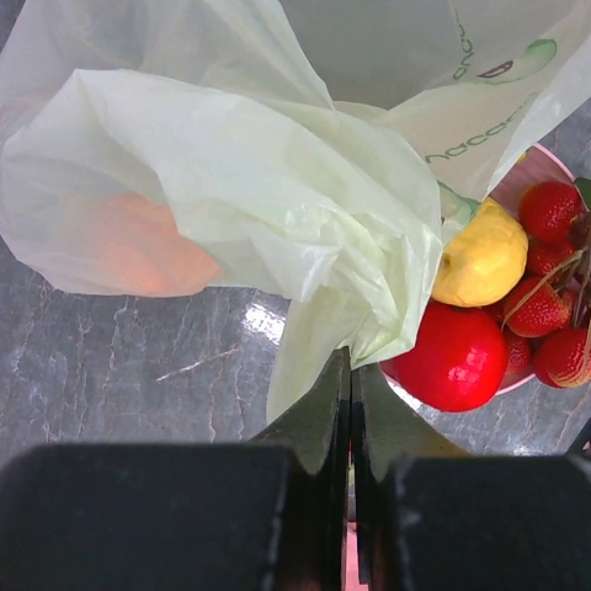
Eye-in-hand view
Q1. So to get the pink plate at (538, 166) to the plastic bag at (218, 129), are we moving it closer to the camera or farther from the camera?
1. farther
2. closer
A1. 2.

Q2. Which side of the image should the pink plate at (538, 166) move toward to become horizontally centred?
1. right
2. left
A2. 2.

Q3. In the frame, is the pink plate at (538, 166) to the right or to the left of the plastic bag at (218, 129)?
1. left
2. right
A3. 2.

